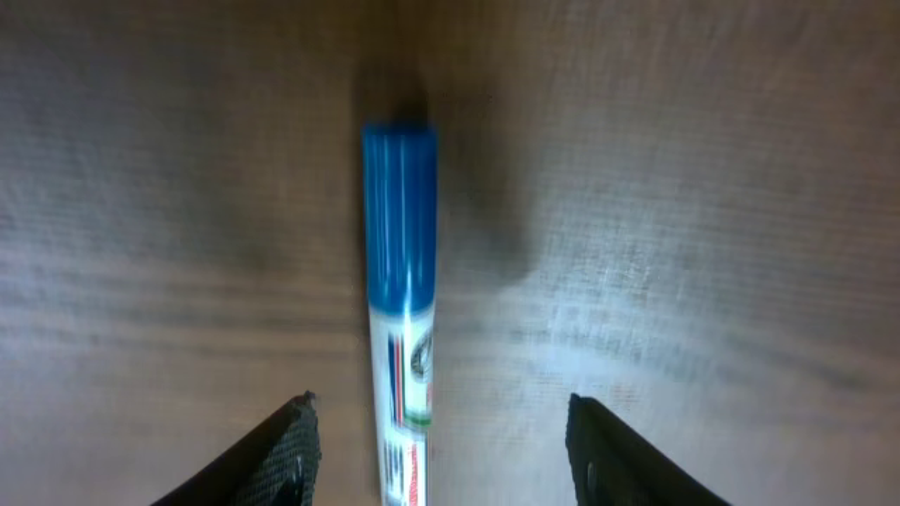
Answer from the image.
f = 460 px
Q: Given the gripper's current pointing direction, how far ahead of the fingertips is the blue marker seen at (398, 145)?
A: 1.2 cm.
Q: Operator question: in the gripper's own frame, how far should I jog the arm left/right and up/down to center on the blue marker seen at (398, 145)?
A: Left 0.9 cm and up 5.4 cm.
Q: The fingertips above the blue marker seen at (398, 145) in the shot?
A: No.
